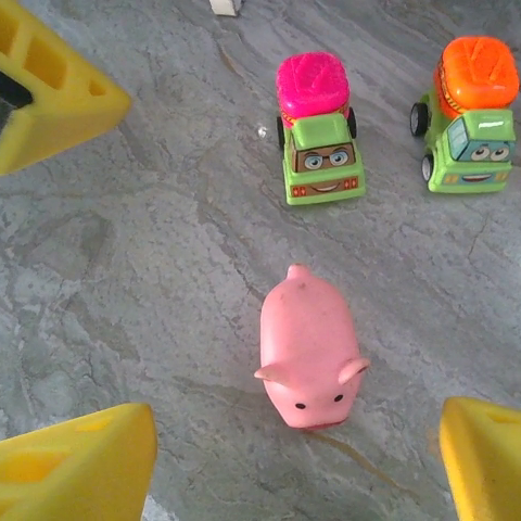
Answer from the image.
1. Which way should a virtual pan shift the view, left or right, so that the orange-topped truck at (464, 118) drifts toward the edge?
left
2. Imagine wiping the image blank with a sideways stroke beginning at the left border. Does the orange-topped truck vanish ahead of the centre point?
no
